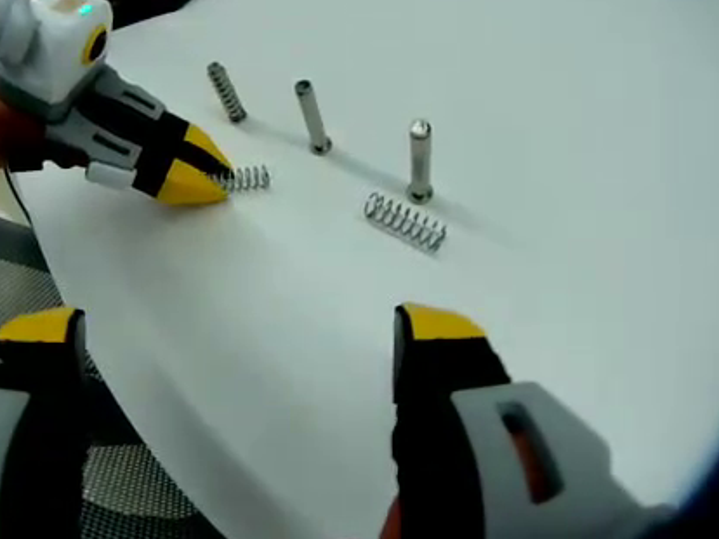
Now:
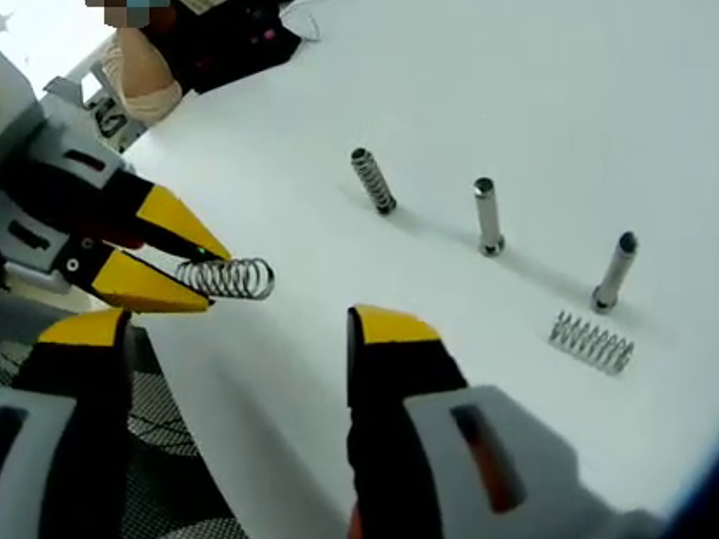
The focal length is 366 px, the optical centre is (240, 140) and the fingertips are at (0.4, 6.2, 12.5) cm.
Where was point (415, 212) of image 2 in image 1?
[260, 120]
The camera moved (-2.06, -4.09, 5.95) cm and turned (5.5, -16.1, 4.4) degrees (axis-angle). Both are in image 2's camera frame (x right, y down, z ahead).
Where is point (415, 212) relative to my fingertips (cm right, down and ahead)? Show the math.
Match in image 1: (260, 120)
Lens distortion: too large to triangulate
Depth ≈ 23.1 cm
Right of the camera ≈ 12.2 cm
Down from the camera ≈ 5.1 cm
Offset = (right, down, depth) − fingertips = (12.2, 5.1, 23.1) − (0.4, 6.2, 12.5) = (11.8, -1.1, 10.6) cm
Would the fingertips close on that exact spot? no
